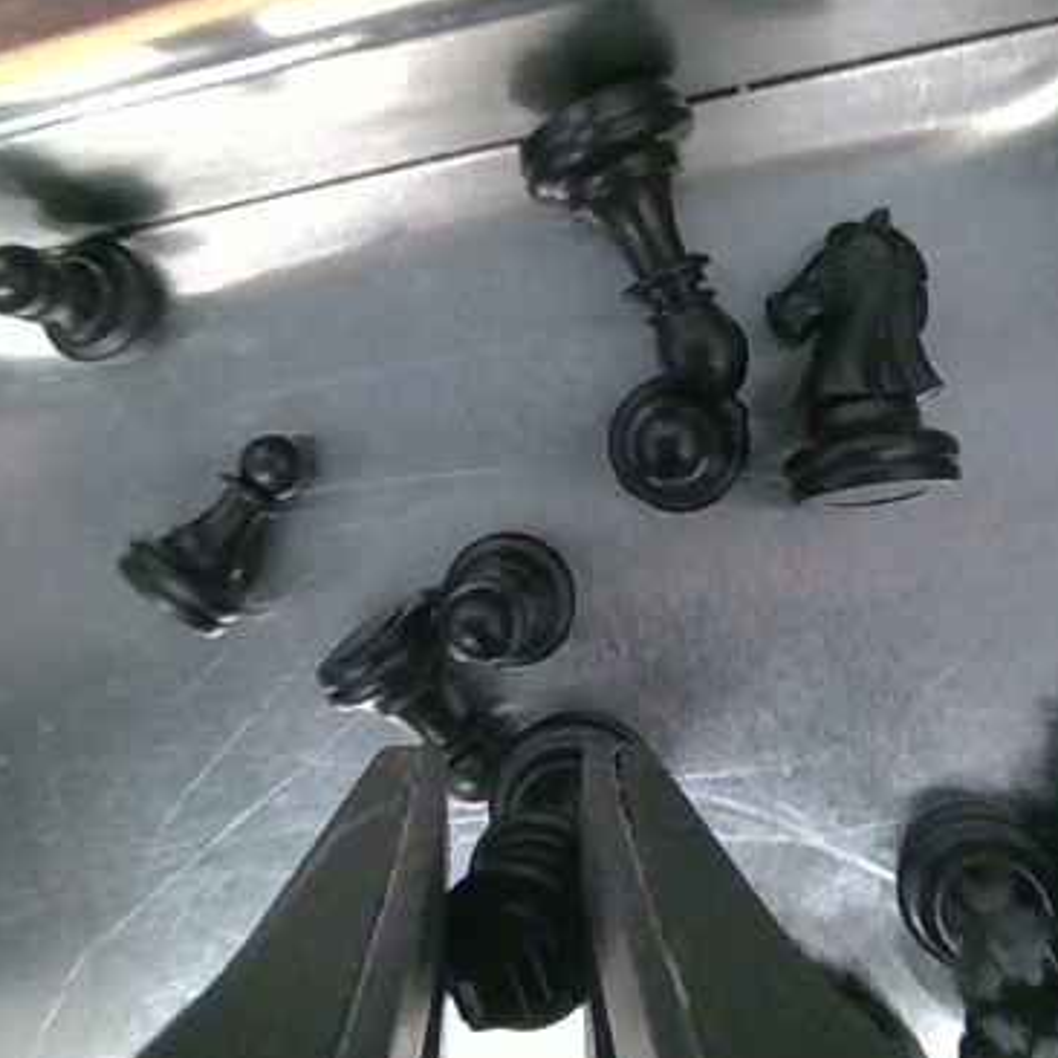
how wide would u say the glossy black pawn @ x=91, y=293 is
14 millimetres
